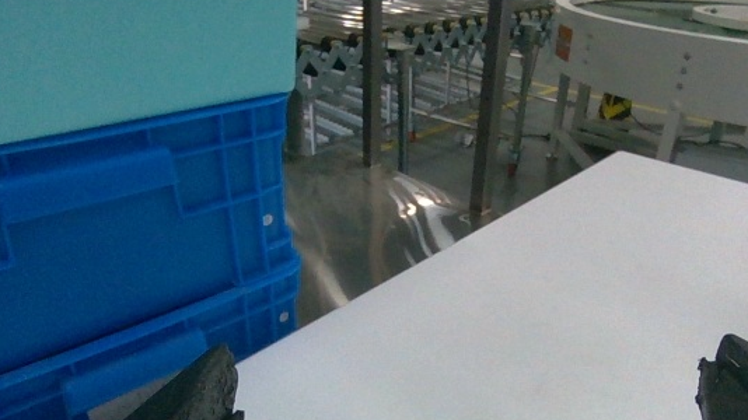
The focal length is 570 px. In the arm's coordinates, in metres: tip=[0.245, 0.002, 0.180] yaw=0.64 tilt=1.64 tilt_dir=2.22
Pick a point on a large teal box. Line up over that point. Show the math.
Large teal box: at (119, 38)
Going straight down, the gripper lands: below the picture
Error right in the picture: about -0.199 m
Error up in the picture: about 0.290 m
Picture right, in the arm's axes = (cos(yaw), sin(yaw)) = (cos(0.64), sin(0.64)) = (0.802, 0.597)
Picture up, in the arm's axes = (-sin(yaw), cos(yaw)) = (-0.597, 0.802)
Move = error right * picture right + error up * picture up = -0.199 * (0.802, 0.597) + 0.290 * (-0.597, 0.802) = (-0.333, 0.114) m
New position = tip + move = (0.245, 0.002) + (-0.333, 0.114) = (-0.088, 0.116) m
Length of the move = sqrt((-0.333)^2 + 0.114^2) = 0.352 m
Already lined up (within 0.02 m)? 0.352 >= 0.02, so no
